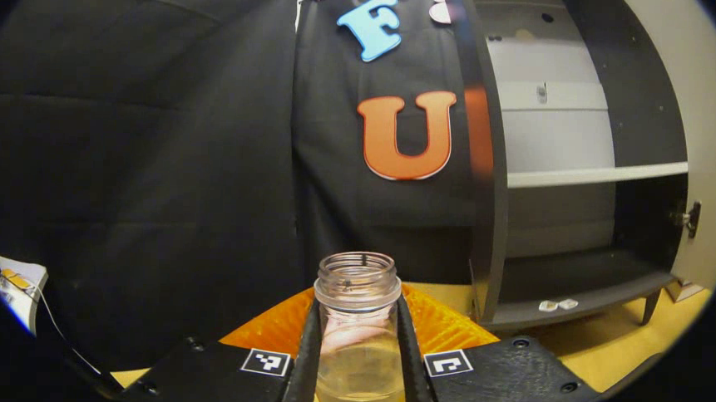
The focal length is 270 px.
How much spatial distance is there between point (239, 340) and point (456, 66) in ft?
2.79

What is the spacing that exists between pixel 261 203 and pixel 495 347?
0.82 meters

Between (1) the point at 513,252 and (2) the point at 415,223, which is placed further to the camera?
(2) the point at 415,223

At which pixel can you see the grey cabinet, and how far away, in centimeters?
(570, 140), 39.6 centimeters

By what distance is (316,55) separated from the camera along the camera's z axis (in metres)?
0.84

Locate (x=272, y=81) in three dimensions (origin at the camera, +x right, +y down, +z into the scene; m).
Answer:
(-0.297, -0.449, 0.783)

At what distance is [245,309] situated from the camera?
77.9 centimetres

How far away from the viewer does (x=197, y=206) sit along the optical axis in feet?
2.12

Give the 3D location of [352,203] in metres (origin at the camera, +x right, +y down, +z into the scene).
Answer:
(-0.018, 0.011, 0.814)

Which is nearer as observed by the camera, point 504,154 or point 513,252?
point 504,154

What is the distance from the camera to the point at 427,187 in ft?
2.35

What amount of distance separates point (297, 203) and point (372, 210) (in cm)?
27.6

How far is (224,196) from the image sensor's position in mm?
706

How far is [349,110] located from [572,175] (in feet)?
2.33

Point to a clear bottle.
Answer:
(358, 345)

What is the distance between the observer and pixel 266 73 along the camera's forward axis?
0.76 m

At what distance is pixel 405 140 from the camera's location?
0.74m

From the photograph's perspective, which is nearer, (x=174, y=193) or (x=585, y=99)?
(x=585, y=99)

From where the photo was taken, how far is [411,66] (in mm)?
720
